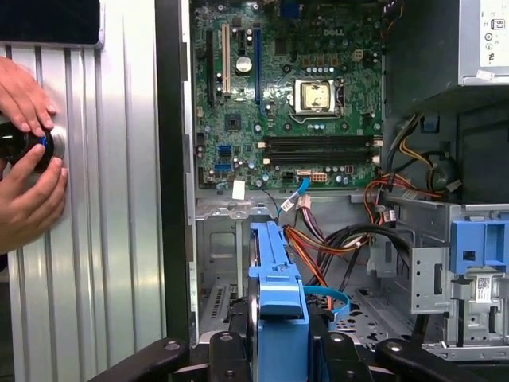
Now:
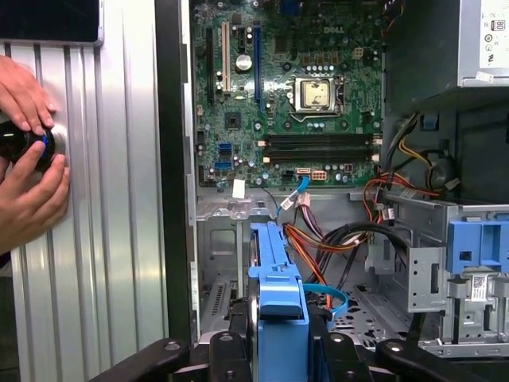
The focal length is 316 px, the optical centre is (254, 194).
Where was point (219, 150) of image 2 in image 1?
[219, 151]
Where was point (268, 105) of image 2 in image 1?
[268, 107]
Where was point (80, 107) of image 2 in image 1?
[80, 108]
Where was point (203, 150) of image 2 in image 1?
[202, 151]
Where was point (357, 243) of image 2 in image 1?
[358, 245]
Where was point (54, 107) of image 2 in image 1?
[54, 108]
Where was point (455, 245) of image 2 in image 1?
[458, 245]
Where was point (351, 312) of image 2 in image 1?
[353, 315]
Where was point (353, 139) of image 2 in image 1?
[354, 141]
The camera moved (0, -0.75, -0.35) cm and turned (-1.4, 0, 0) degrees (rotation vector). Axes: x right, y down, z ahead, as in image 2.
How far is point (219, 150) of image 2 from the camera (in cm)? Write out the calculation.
Same point in image 1: (219, 151)
Lens distortion: small
With the camera's turn undone = (219, 151) rotated by (1.4, 0, 0) degrees = (219, 143)
Disparity in y = 143 - 150 = -7 px, too small to triangulate
Estimated depth ≈ 41.7 cm
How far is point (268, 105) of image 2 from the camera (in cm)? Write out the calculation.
Same point in image 1: (268, 107)
Lens distortion: small
With the camera's turn undone = (268, 107) rotated by (1.4, 0, 0) degrees = (268, 99)
Disparity in y = 99 - 105 = -6 px, too small to triangulate
Estimated depth ≈ 41.0 cm
